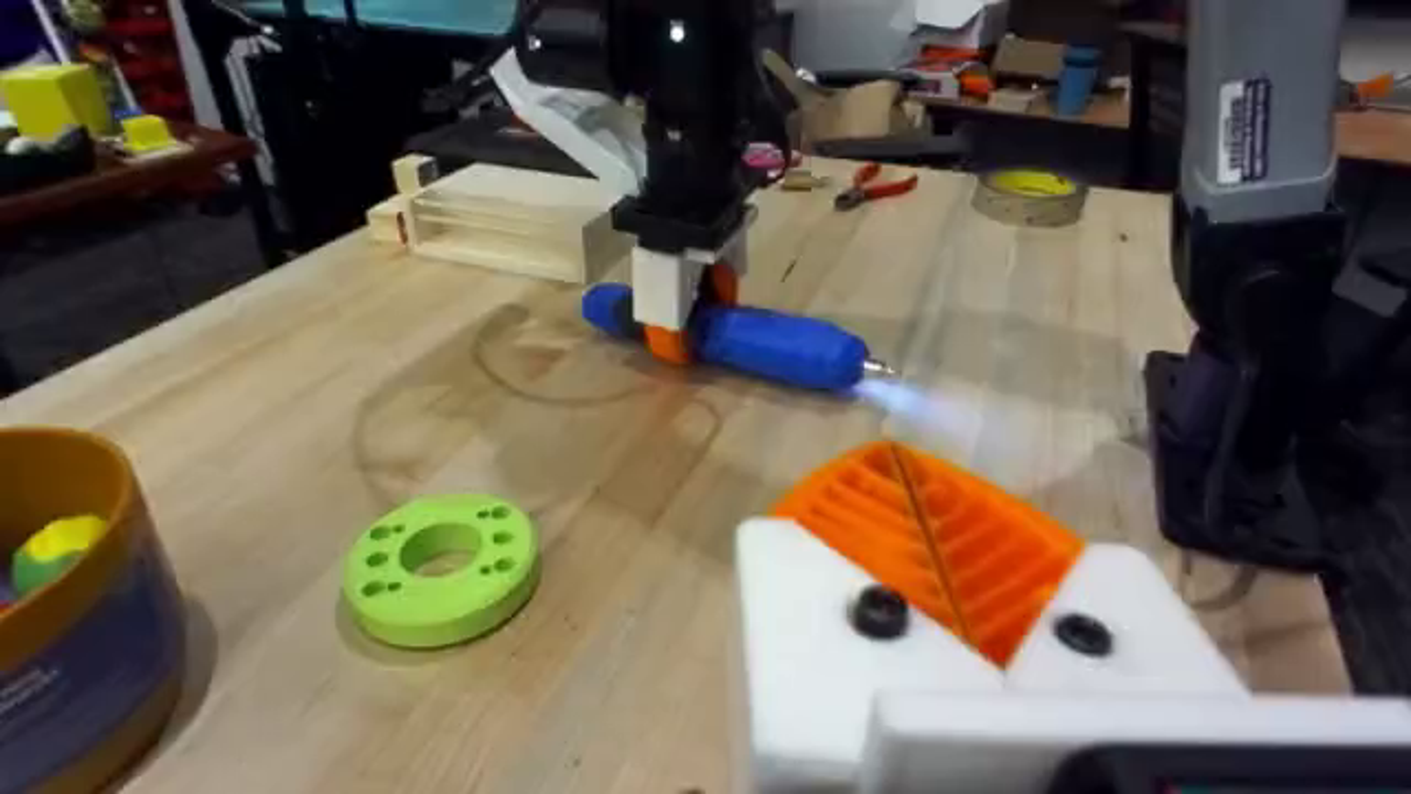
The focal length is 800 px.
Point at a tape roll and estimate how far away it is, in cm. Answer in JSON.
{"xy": [1026, 197], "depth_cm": 76.5}
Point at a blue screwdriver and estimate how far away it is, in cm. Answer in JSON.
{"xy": [777, 345], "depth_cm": 51.6}
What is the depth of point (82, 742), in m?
0.282
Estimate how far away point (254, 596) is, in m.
0.382
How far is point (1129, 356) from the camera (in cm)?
56.6
